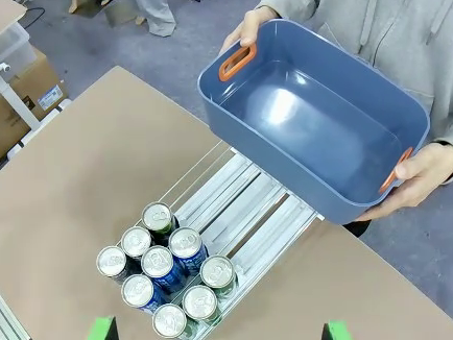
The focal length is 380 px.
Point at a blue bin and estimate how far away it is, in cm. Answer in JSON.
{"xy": [300, 105], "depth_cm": 55.0}
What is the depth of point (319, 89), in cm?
54.4
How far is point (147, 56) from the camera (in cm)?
206.0
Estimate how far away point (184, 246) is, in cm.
58.1
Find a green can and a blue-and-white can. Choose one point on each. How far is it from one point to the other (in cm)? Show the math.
Green can: at (218, 274), depth: about 56.0 cm
Blue-and-white can: at (140, 292), depth: about 56.1 cm
Difference in the image plane: about 12.3 cm
Depth difference = 56.1 - 56.0 = 0.1 cm
Total distance = sqrt(difference in the image plane^2 + depth difference^2) = sqrt(12.3^2 + 0.1^2) = 12.3 cm
